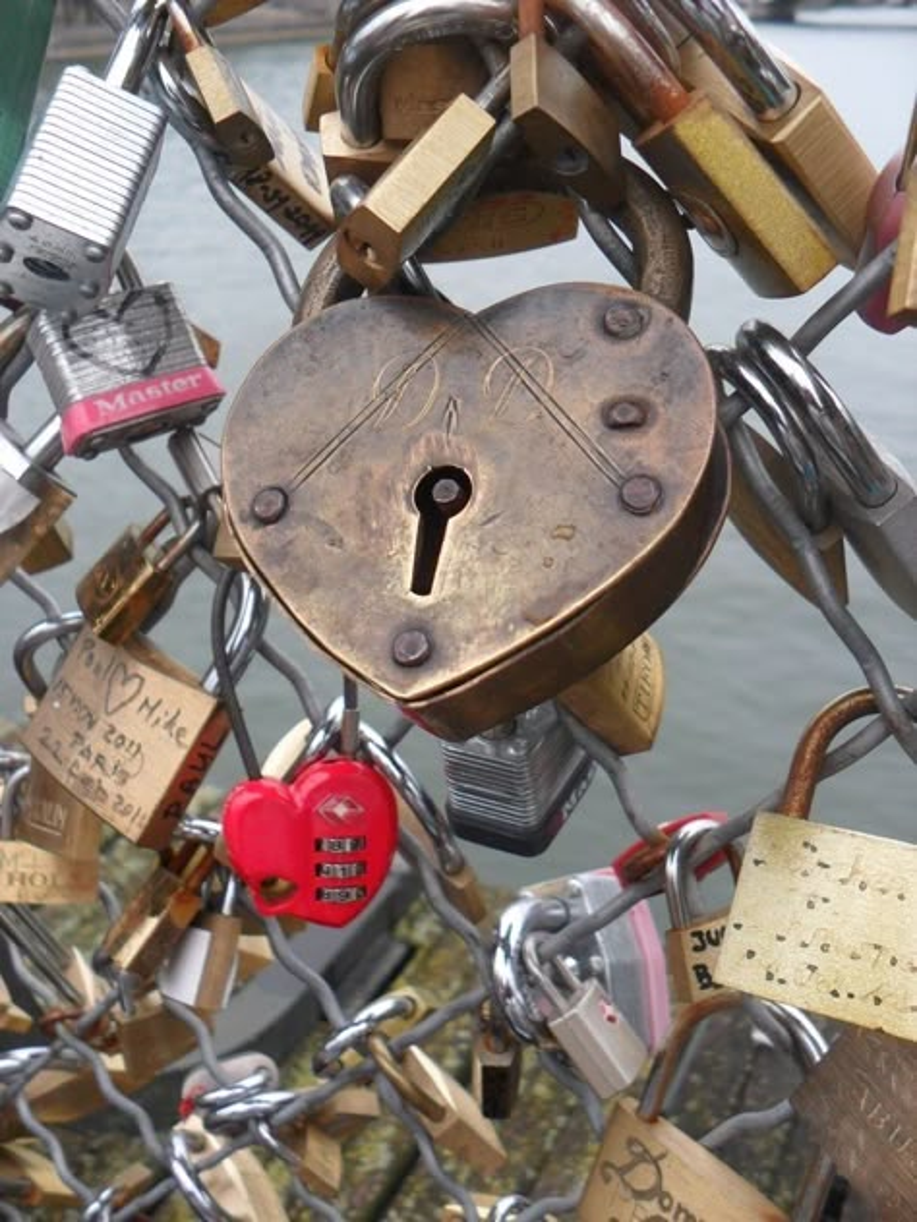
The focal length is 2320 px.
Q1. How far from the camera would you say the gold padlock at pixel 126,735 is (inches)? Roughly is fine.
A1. 22 inches

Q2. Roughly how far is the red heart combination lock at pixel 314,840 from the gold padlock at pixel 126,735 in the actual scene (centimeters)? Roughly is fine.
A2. 6 centimeters

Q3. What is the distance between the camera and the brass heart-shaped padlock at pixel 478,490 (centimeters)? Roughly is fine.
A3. 44 centimeters

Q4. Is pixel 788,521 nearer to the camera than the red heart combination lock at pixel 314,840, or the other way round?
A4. pixel 788,521

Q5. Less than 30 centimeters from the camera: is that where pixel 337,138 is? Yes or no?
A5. no

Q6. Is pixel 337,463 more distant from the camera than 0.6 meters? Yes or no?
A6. no

